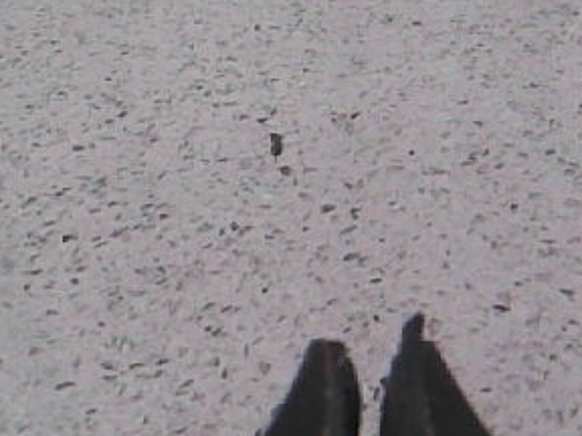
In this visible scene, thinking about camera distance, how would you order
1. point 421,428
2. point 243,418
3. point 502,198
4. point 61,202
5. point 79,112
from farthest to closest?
point 79,112, point 61,202, point 502,198, point 243,418, point 421,428

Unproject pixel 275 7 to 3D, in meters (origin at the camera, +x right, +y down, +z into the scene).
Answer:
(-0.005, -0.062, 0.289)

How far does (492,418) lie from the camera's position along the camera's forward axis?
16.6 centimetres

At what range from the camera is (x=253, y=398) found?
17.8cm

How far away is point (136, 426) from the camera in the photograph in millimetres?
177

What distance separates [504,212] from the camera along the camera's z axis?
20.5 cm

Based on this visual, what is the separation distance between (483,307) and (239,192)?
0.211ft

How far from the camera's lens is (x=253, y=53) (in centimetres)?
26.9

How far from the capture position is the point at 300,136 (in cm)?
23.6

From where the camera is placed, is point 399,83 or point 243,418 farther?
point 399,83

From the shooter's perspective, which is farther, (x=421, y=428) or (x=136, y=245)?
(x=136, y=245)

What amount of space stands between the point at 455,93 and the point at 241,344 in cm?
9.0

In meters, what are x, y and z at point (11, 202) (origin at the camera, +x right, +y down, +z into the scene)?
(-0.063, -0.004, 0.232)

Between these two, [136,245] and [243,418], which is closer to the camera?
[243,418]

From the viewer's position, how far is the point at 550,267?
0.625 ft

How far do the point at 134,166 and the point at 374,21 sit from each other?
0.083 meters

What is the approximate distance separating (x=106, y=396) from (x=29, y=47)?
0.139 metres

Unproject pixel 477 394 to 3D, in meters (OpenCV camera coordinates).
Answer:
(0.032, 0.030, 0.171)

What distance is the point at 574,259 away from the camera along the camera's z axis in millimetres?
192

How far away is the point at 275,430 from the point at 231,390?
0.292 ft

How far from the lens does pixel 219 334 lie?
190mm

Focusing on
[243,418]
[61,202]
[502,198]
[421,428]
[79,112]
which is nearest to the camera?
[421,428]

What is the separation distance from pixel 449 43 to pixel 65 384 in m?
0.134
